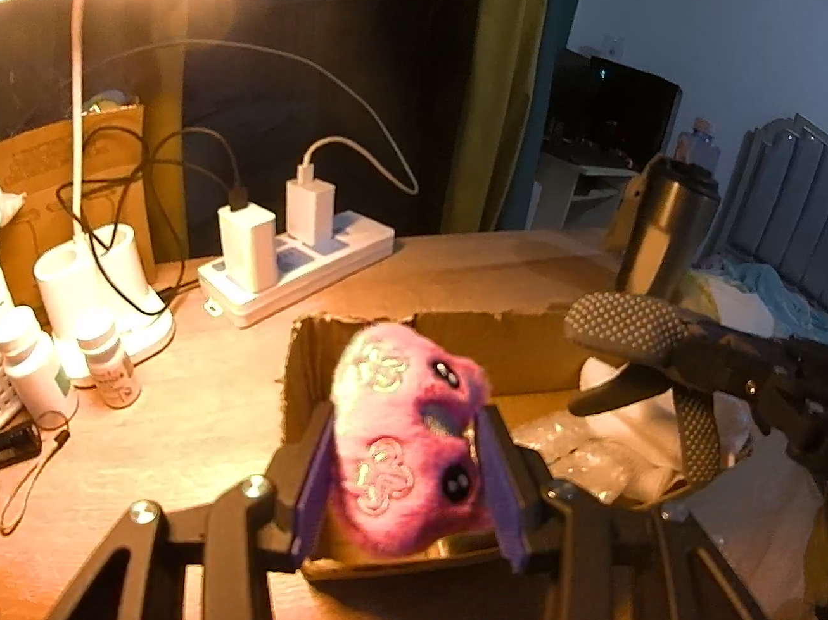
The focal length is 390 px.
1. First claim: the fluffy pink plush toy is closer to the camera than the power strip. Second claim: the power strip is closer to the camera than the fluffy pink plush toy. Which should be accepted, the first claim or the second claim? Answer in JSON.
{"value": "the first claim"}
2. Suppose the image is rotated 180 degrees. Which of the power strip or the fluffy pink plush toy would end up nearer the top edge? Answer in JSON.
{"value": "the fluffy pink plush toy"}
